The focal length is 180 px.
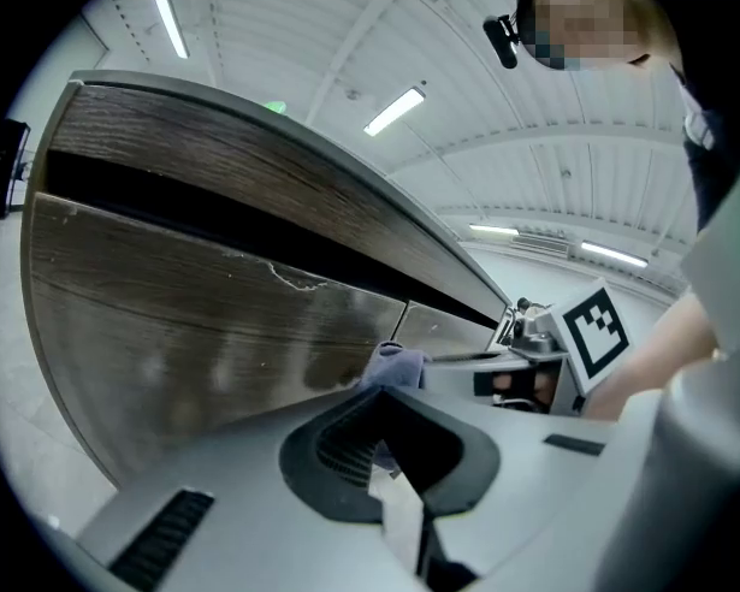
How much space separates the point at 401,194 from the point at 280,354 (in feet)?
0.580

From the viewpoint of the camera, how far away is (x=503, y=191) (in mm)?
2455

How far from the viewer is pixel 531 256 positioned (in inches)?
123.35

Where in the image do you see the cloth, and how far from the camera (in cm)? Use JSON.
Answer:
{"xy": [395, 363], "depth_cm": 15.2}

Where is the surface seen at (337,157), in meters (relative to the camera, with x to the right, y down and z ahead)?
(-0.024, -0.101, 0.113)

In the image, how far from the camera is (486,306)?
0.333m

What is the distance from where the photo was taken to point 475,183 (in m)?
2.660

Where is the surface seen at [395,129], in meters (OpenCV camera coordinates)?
(0.373, -2.627, 2.247)

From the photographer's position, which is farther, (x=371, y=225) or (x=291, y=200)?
(x=371, y=225)

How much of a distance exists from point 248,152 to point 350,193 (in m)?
0.077

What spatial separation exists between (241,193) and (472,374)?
207 millimetres

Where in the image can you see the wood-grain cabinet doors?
[205,329]

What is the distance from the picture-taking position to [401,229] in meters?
0.164

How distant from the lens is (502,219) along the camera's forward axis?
3000mm

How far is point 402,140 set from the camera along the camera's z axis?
2447 mm

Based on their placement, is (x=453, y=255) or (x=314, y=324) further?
(x=453, y=255)

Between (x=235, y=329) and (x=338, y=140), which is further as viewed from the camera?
(x=338, y=140)

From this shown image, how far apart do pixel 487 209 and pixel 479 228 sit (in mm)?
487

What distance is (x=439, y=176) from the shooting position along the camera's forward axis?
2.981 metres
